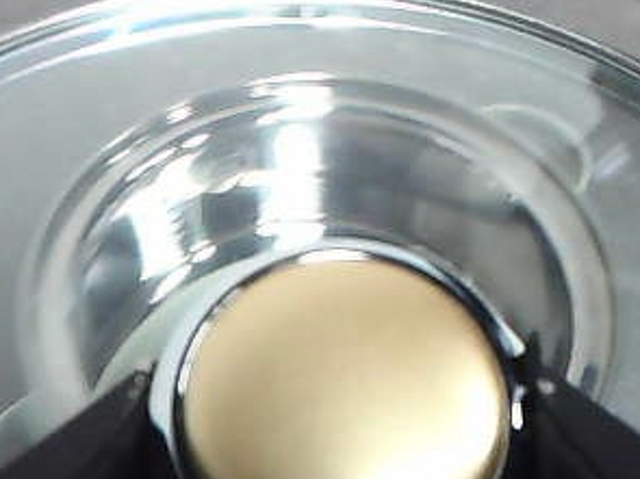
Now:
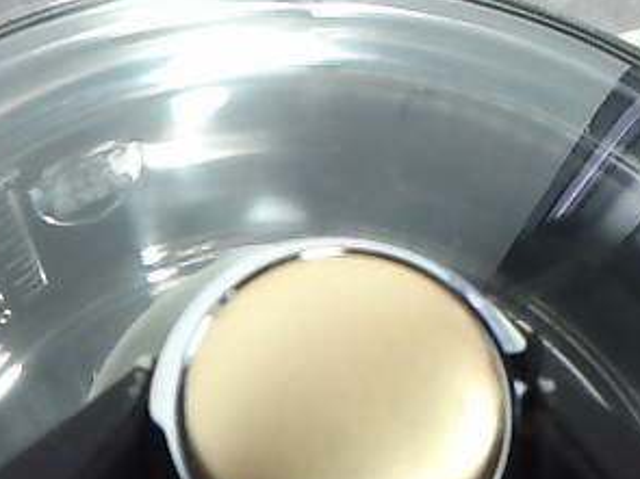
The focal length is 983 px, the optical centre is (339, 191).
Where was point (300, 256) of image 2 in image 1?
moved
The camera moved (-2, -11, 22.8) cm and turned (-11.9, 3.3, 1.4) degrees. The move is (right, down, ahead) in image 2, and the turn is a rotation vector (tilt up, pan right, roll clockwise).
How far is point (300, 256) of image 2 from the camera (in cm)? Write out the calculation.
Match in image 1: it moved, so can't triangulate
Estimated depth ≈ 13.6 cm
